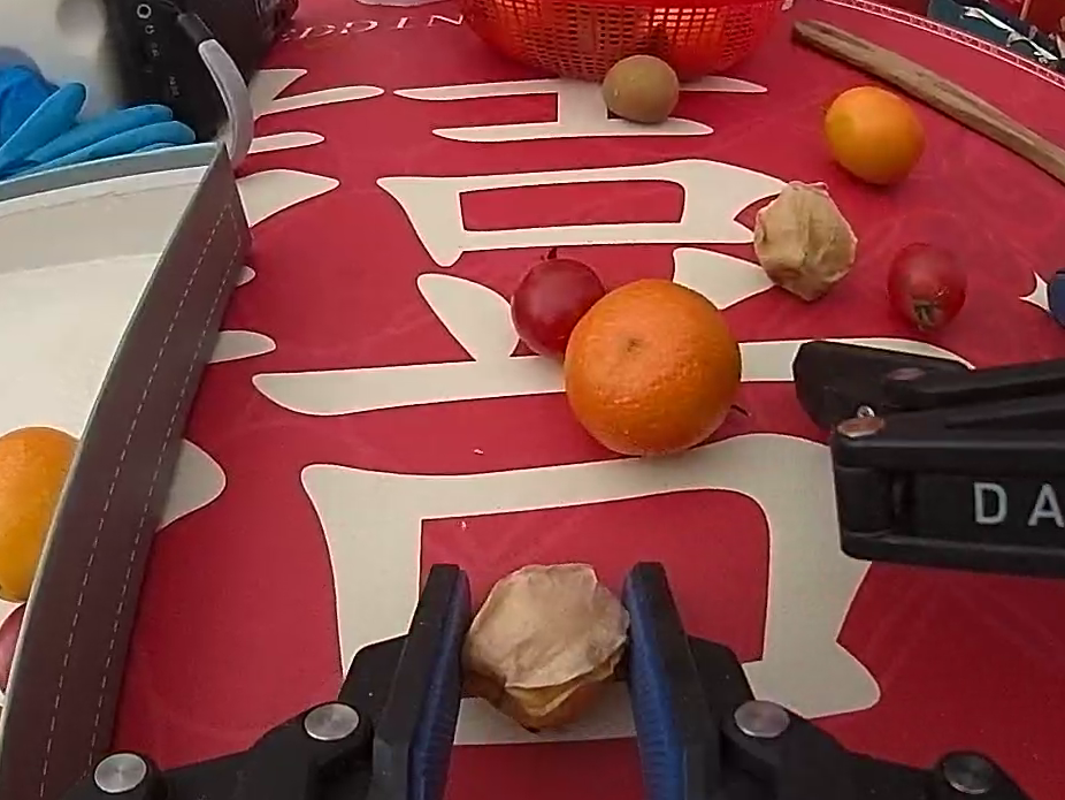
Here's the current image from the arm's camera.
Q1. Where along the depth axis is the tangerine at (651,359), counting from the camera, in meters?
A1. 0.131 meters

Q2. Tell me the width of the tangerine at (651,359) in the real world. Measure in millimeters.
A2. 35 millimeters

